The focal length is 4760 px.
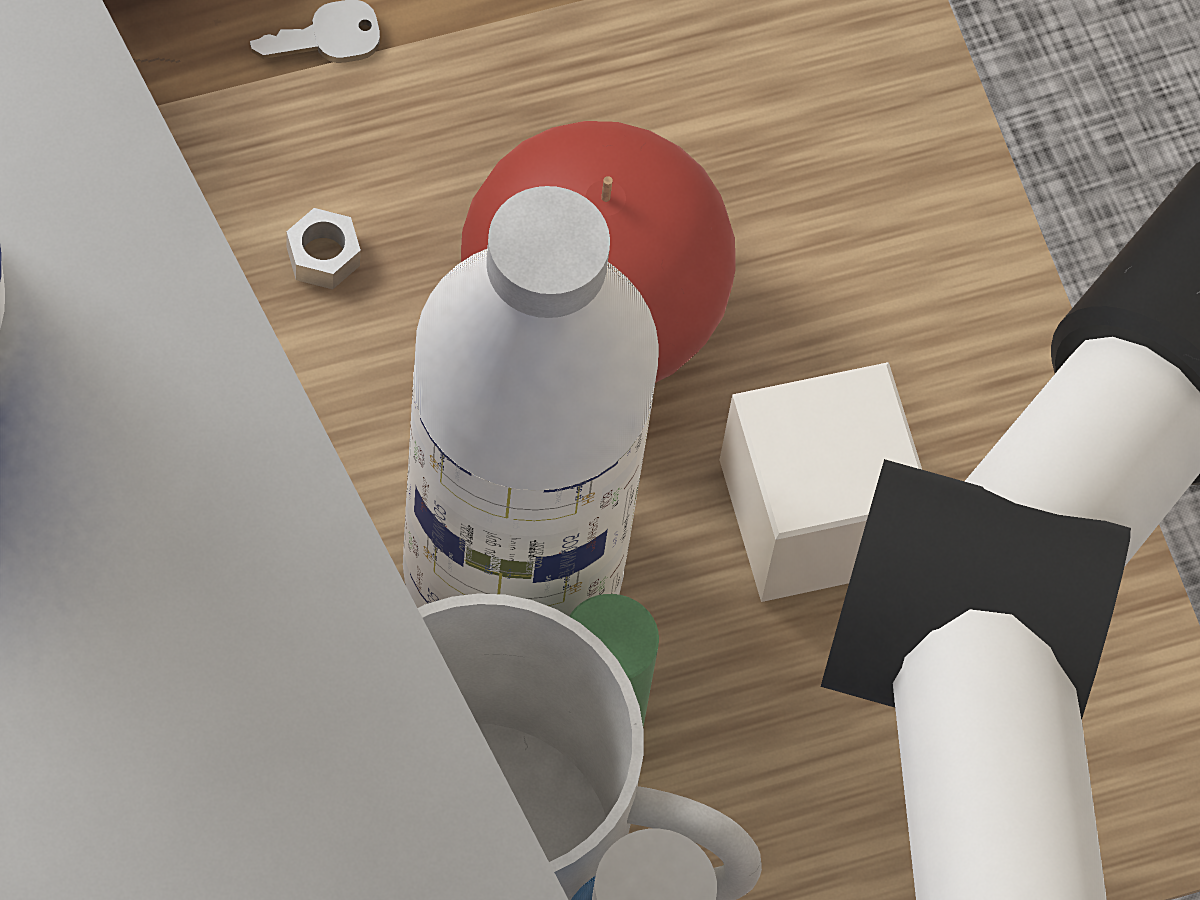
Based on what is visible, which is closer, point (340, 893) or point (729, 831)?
point (340, 893)

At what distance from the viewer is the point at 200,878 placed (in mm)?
938

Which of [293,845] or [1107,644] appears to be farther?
[1107,644]

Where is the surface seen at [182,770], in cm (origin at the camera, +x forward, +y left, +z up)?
(94.8, 8.3, -6.4)

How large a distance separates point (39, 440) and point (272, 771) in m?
0.087

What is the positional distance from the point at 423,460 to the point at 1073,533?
0.880 feet

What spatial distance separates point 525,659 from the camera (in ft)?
4.193

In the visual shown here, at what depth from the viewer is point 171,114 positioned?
1404 millimetres

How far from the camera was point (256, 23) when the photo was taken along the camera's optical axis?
1.422 metres

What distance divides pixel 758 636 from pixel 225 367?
38.5 centimetres

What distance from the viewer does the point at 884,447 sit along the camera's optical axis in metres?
1.322

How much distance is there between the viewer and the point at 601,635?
50.35 inches

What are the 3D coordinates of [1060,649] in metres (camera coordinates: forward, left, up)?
(1.020, -0.099, -0.043)

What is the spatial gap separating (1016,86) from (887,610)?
1497 millimetres

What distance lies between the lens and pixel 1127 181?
247.4 cm

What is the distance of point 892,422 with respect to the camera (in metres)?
1.325

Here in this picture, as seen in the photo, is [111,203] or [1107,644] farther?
[1107,644]
